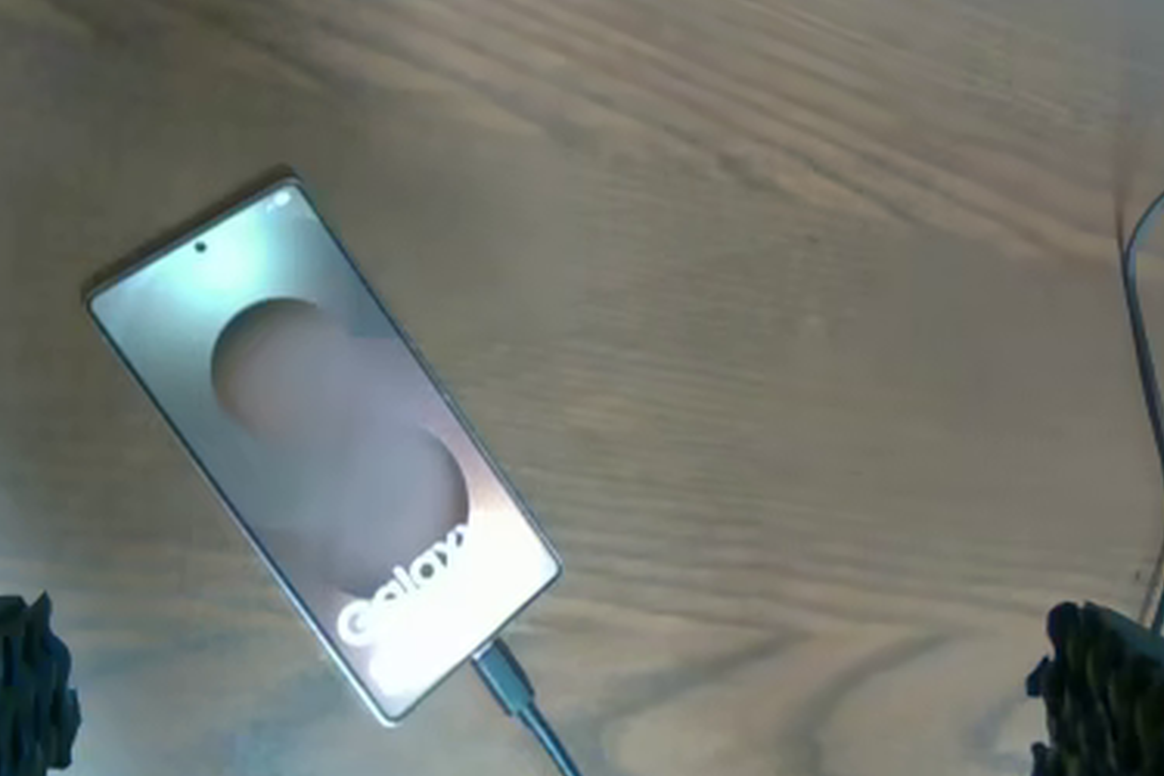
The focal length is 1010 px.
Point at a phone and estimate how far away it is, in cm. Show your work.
Position in the image: (249, 330)
Endpoints: (186, 234), (475, 650)
Apparent span = √((475 - 186)² + (650 - 234)²) = 507 px
True span ≈ 16.3 cm
Distance = focal length · true span / apparent span = 1010 · 16.3 / 507 = 32.5 cm
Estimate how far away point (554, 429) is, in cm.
36.7
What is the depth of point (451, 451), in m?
0.344
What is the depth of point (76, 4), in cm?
31.9
